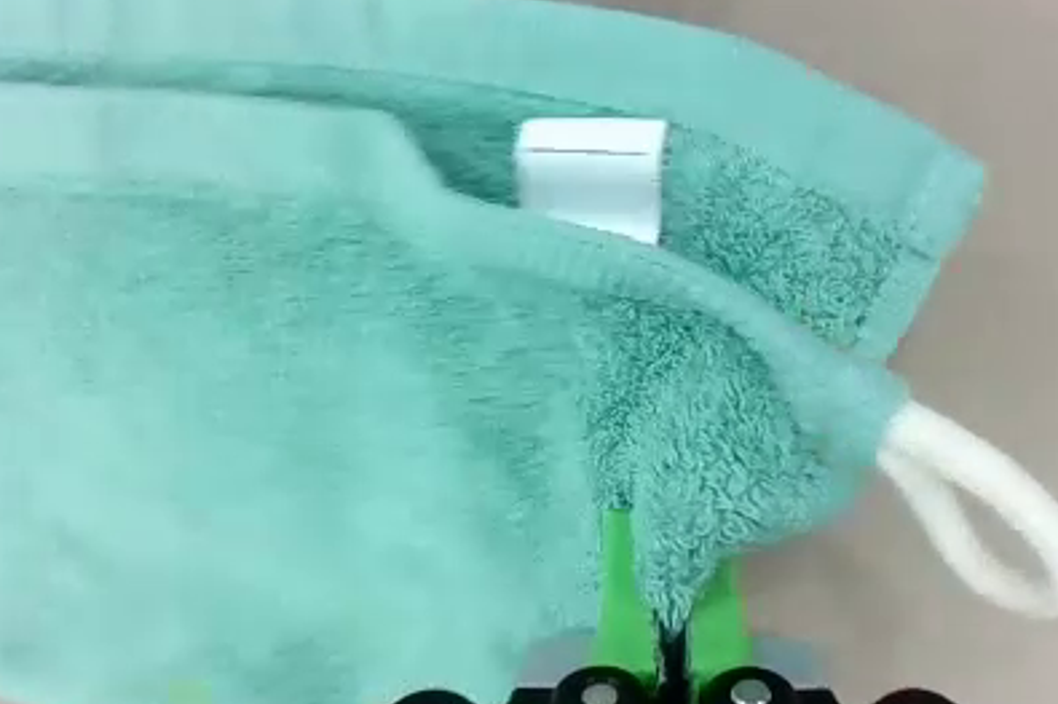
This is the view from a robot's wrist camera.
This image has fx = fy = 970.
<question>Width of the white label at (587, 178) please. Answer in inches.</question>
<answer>I'd estimate 0.9 in.</answer>
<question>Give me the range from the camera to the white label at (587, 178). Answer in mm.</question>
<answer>I'd say 159 mm.</answer>
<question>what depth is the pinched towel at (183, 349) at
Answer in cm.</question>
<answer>About 17.4 cm.</answer>
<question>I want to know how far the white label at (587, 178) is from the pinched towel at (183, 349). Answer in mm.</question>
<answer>They're about 87 mm apart.</answer>
